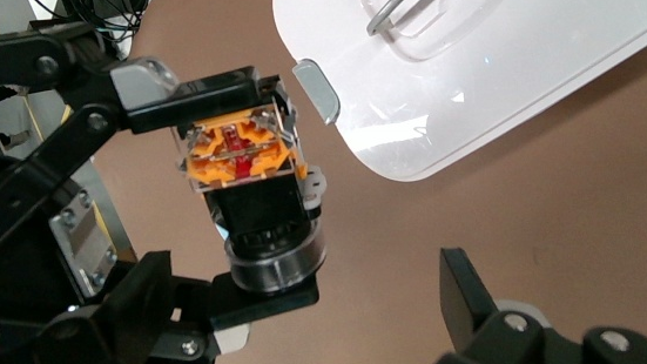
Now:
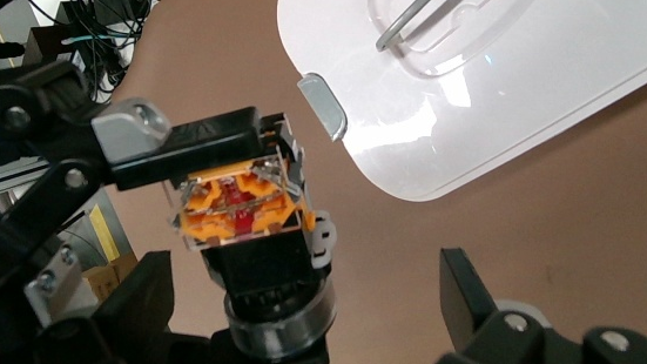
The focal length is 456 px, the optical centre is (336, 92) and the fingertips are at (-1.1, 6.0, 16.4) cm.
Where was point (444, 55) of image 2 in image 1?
[432, 39]
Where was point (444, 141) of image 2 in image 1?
[432, 121]
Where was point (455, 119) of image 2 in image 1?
[442, 100]
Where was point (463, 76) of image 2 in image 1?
[449, 59]
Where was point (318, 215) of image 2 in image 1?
[310, 169]
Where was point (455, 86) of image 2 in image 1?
[442, 68]
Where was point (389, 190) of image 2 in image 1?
[380, 171]
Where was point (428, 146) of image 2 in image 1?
[417, 127]
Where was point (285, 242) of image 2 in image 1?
[279, 185]
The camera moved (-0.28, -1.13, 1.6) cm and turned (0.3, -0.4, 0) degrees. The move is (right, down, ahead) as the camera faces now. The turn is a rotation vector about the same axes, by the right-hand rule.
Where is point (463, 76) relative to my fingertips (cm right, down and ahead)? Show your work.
Same point in image 1: (449, 59)
Lens distortion: small
Corrected for the turn = (449, 59) rotated by (-0.3, 0.4, 0) degrees = (452, 61)
Shift in y = 61 - 76 = -15 px
Pixels from centre = 61 - 92 = -31 px
Depth = (focal length × move down - pixels from centre × move ahead) / shift = (456 × (-1.13) - (-31) × 1.6) / (-15) = (-515.28 - (-49.6)) / (-15) = -465.68 / (-15) = 31.0 cm
Right of the camera = (x - centre x) × depth / focal length = (463 - 336) × 31.0 / 456 = 8.6 cm
Down from the camera = (y - centre y) × depth / focal length = (76 - 92) × 31.0 / 456 = -1.1 cm
From the fingertips = (right, down, depth) - fingertips = (8.6, -1.1, 31.0) - (-1.1, 6.0, 16.4) = (9.7, -7.1, 14.6) cm
Between the fingers? no
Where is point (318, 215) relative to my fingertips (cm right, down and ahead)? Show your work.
Same point in image 1: (310, 169)
Lens distortion: small
Corrected for the turn = (310, 169) rotated by (-0.3, 0.4, 0) degrees = (313, 171)
Shift in y = 171 - 215 = -44 px
Pixels from centre = 171 - 92 = 79 px
Depth = (focal length × move down - pixels from centre × move ahead) / shift = (456 × (-1.13) - 79 × 1.6) / (-44) = (-515.28 - 126.4) / (-44) = -641.68 / (-44) = 14.6 cm
Right of the camera = (x - centre x) × depth / focal length = (318 - 336) × 14.6 / 456 = -0.6 cm
Down from the camera = (y - centre y) × depth / focal length = (215 - 92) × 14.6 / 456 = 3.9 cm
From the fingertips = (right, down, depth) - fingertips = (-0.6, 3.9, 14.6) - (-1.1, 6.0, 16.4) = (0.5, -2.1, -1.8) cm
Between the fingers? no
